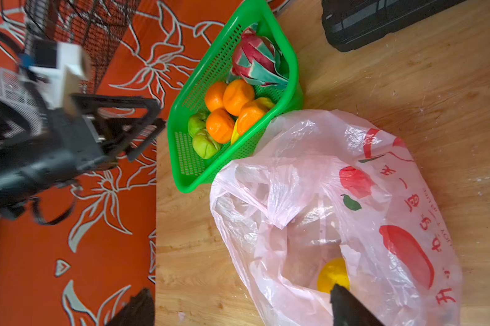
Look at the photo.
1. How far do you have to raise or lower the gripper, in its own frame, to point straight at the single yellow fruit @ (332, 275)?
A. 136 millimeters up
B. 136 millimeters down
B
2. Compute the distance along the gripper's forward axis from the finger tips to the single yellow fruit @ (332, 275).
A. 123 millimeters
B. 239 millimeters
A
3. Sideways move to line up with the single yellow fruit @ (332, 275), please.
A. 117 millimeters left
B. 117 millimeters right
B
